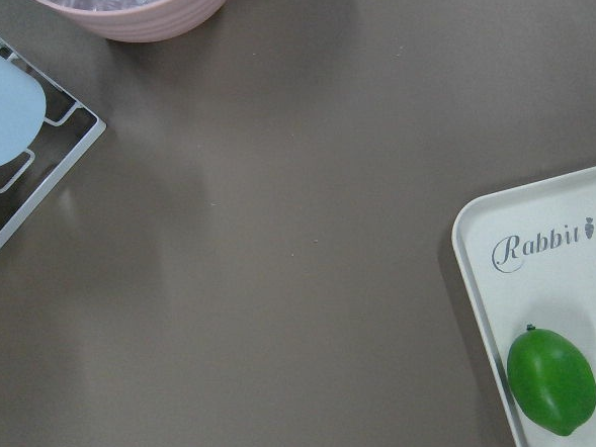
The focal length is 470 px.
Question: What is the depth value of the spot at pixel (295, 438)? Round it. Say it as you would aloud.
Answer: thirty-five centimetres

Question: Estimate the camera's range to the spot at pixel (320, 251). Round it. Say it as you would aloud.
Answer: thirty-eight centimetres

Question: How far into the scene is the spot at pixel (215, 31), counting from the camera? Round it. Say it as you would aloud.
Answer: forty-two centimetres

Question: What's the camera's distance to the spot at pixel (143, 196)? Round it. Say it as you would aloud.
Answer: thirty-nine centimetres

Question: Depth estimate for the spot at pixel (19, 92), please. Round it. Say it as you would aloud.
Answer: thirty centimetres

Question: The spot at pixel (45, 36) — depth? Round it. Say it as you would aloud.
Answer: forty-two centimetres

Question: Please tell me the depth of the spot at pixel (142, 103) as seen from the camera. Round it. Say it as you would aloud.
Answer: forty-one centimetres

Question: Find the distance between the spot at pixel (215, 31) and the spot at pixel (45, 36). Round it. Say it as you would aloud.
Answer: fifteen centimetres

